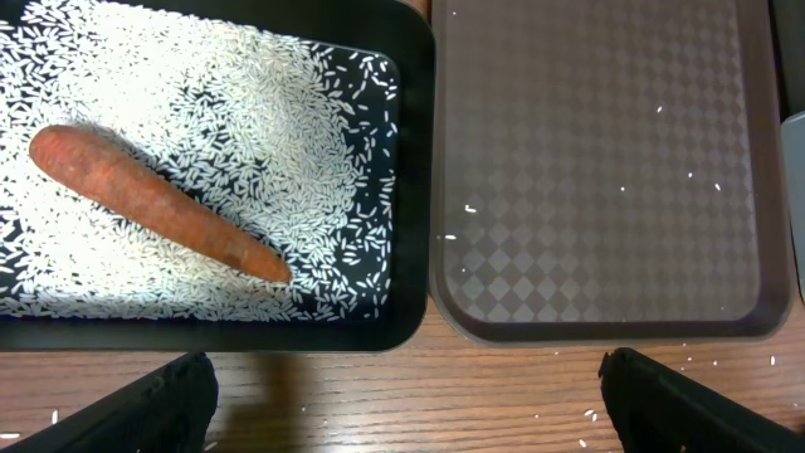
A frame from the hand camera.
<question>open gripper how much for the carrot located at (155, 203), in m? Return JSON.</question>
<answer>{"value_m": 0.023}</answer>
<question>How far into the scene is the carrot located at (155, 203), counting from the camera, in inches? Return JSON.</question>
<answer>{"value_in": 7.5}</answer>
